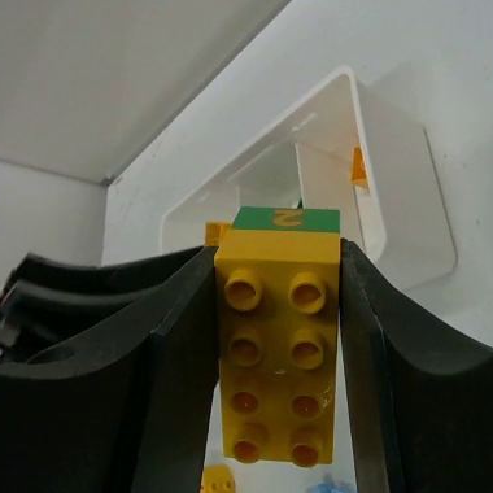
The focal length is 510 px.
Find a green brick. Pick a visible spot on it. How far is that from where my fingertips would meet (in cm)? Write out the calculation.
Where the fingertips would meet: at (281, 254), depth ~ 14.9 cm
Green brick: at (289, 219), depth ~ 15.3 cm
Forward = object depth - fingertip depth = 15.3 - 14.9 = 0.4 cm
Right of the fingertips ~ 0.2 cm
Down from the fingertips ~ -1.0 cm
Distance = sqrt(forward**2 + right**2 + down**2) = sqrt(0.4**2 + 0.2**2 + (-1.0)**2) = 1.1 cm
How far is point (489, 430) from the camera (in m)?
0.039
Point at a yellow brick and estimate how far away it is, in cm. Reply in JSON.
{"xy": [275, 275], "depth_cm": 12.6}
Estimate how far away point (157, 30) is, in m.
0.665
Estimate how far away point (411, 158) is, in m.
0.358
